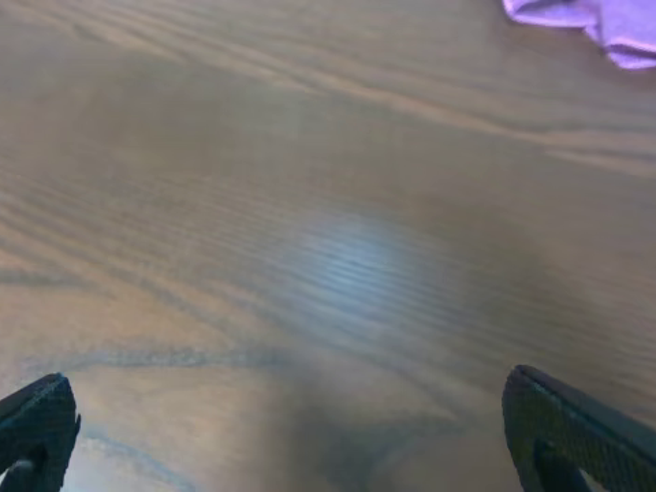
Operator: Please give the three-axis offset from the jaws to the cloth located at (655, 33). Answer in a sentence.
Robot: That's 261 millimetres to the right, 78 millimetres up and 271 millimetres forward.
